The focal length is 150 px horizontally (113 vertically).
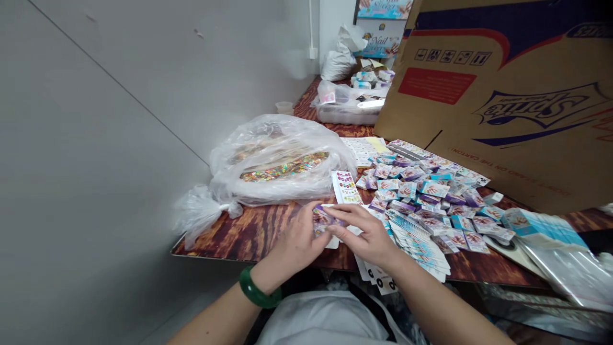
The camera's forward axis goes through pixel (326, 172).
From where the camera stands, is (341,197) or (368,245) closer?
(368,245)

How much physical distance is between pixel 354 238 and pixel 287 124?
1.409 feet

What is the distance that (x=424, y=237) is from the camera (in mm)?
349

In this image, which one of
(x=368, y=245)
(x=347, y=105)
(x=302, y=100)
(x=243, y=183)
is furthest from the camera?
(x=302, y=100)

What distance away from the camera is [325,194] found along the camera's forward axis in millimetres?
461

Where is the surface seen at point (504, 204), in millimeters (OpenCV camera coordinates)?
(560, 132, 476)

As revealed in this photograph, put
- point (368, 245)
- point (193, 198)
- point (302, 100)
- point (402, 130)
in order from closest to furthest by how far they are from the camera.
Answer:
point (368, 245) < point (193, 198) < point (402, 130) < point (302, 100)

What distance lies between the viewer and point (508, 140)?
1.406ft

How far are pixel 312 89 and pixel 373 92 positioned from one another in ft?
2.486

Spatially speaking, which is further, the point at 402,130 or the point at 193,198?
the point at 402,130

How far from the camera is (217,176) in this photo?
0.411 meters

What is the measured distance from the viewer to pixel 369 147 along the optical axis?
0.661 meters

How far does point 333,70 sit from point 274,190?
1.900 m

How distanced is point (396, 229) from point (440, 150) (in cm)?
44.9

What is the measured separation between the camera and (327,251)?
1.129 feet

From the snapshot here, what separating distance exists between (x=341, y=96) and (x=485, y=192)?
0.855 m

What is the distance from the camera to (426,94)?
0.500m

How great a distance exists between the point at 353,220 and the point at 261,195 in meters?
0.279

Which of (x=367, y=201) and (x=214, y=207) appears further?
(x=367, y=201)

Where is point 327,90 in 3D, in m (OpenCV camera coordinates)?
(0.006, -0.573, 0.795)

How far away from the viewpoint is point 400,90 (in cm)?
55.7

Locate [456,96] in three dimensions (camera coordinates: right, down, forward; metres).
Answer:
(0.377, -0.292, 0.438)

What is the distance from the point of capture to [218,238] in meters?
0.370
